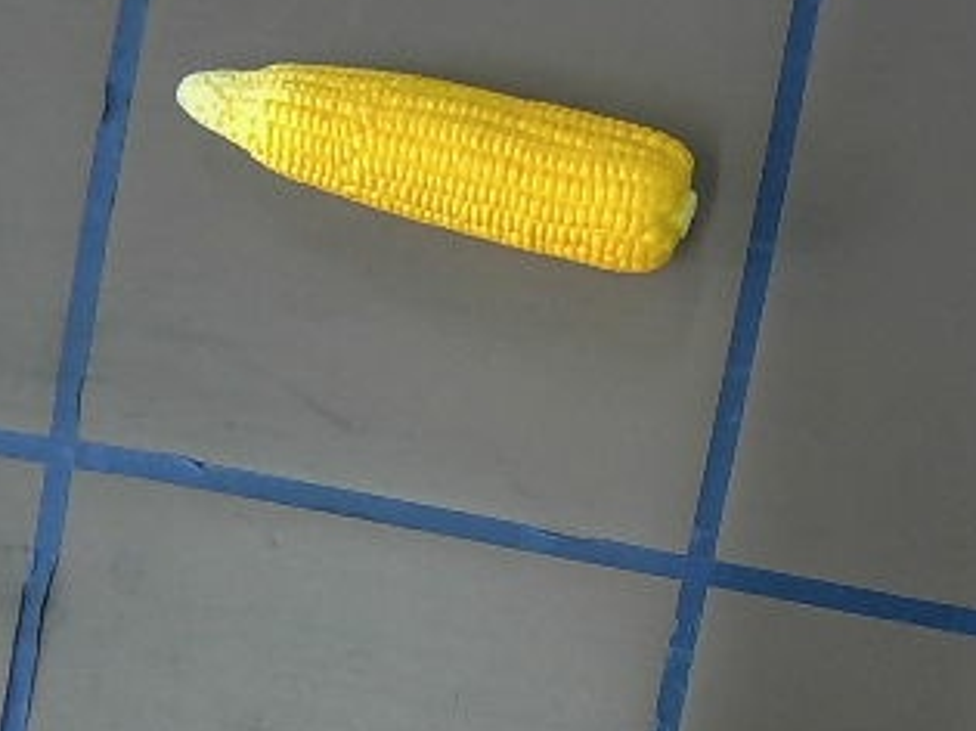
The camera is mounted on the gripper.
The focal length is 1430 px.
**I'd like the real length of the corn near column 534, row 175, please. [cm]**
18.4

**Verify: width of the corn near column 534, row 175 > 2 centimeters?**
yep

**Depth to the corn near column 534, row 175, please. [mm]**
480

